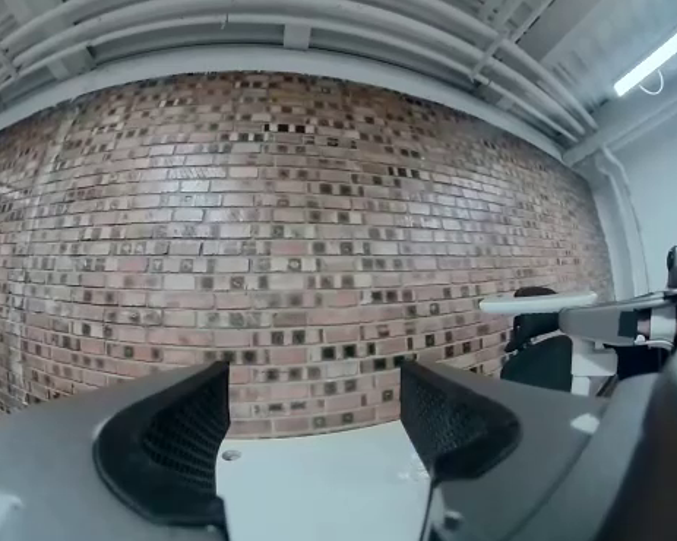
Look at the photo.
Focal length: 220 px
I'd like the distance from the camera to the spot at pixel (239, 398).
A: 29.4 centimeters B: 59.4 centimeters
B
Tell me how far into the scene the spot at pixel (396, 282) sits, measured from the camera.
A: 80.1 centimeters B: 19.0 centimeters C: 164.7 centimeters D: 39.0 centimeters
A
Calculate the distance from the spot at pixel (133, 345) to the spot at pixel (394, 187).
A: 209.0 centimeters B: 60.3 centimeters C: 32.4 centimeters D: 112.3 centimeters
D
Out of the spot at pixel (133, 345) and the spot at pixel (389, 98), which one is the farther away?
A: the spot at pixel (389, 98) B: the spot at pixel (133, 345)
A
Depth reading at the spot at pixel (170, 301)?
A: 110.5 centimeters B: 58.0 centimeters C: 210.4 centimeters D: 30.5 centimeters
B
What's the distance between the spot at pixel (170, 301) and the spot at pixel (396, 282)?
A: 41.8 centimeters B: 77.8 centimeters C: 22.4 centimeters
B
Compare the depth of the spot at pixel (218, 294) and the spot at pixel (394, 187). Which is farther?
A: the spot at pixel (394, 187) B: the spot at pixel (218, 294)
A
